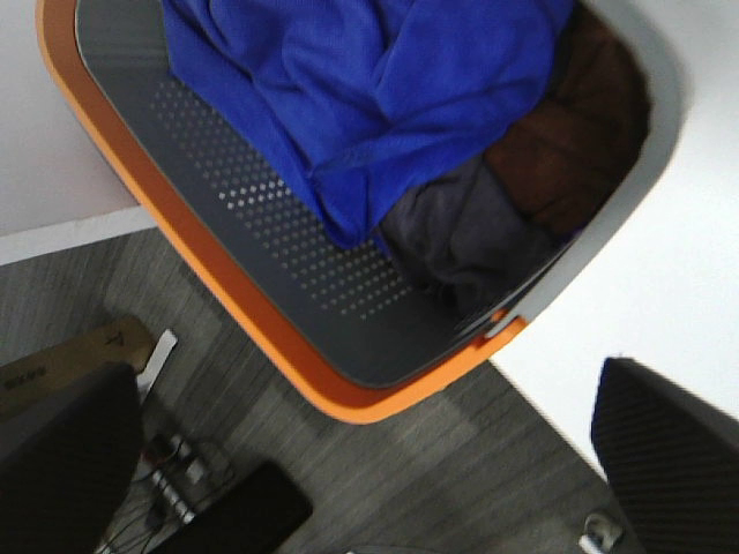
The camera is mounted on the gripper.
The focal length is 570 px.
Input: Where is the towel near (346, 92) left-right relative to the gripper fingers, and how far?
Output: I need to move sideways to line up with the towel near (346, 92), and the move is 10 mm to the left.
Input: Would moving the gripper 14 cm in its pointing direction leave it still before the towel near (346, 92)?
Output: Yes
